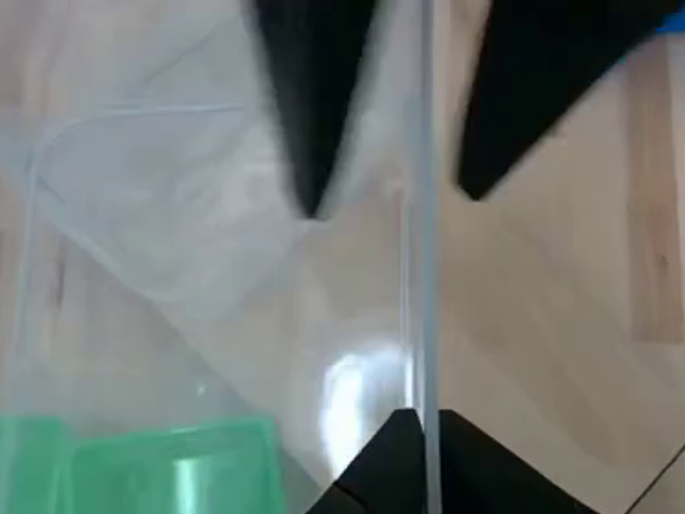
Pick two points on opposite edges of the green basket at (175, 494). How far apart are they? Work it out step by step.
Physical size ≈ 11.8 cm
Edge pixels: (67, 492), (280, 485)
Size in the image = √((280 − 67)² + (492 − 485)²) = 213 px
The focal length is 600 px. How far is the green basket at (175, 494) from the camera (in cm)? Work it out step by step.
Distance from the camera = focal length × physical size ÷ size in the image = 600 × 11.8 ÷ 213 = 33.2 cm
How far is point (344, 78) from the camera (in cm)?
10.4
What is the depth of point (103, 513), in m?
0.34
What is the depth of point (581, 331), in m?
0.37
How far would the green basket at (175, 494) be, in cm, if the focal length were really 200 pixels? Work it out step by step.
Distance from the camera = focal length × physical size ÷ size in the image = 200 × 11.8 ÷ 213 = 11.1 cm
